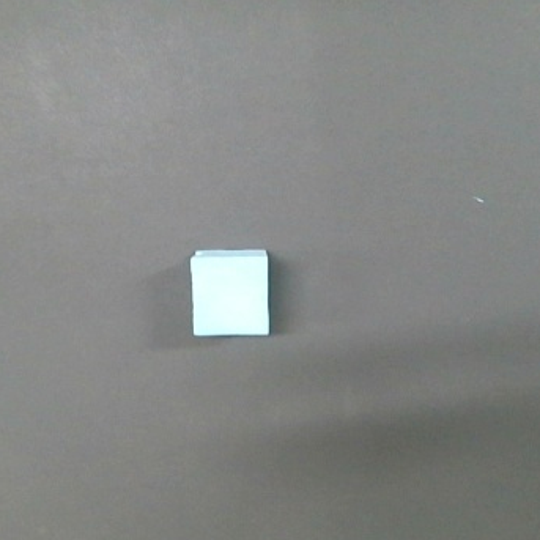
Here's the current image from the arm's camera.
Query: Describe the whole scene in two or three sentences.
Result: A single pale, bluish-white block sits on a plain grey-brown surface. Soft shadows fall around it, and a tiny light speck lies off to the right. The rest of the surface is empty.
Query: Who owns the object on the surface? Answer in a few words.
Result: The photo can't tell.
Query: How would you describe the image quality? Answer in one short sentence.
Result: The image is slightly soft and grainy, with the brightest area looking washed out.
Query: How far should the jaws open to grab the light blue block @ (232, 293)? A rough figure will do.
Result: I'd estimate 0.06m.
